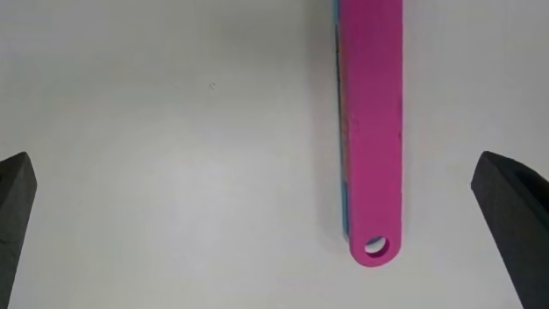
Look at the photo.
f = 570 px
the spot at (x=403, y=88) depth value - 8 in.
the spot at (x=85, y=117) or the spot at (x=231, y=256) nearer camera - The spot at (x=85, y=117).
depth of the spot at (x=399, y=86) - 8 in.
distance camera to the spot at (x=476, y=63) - 8 in.
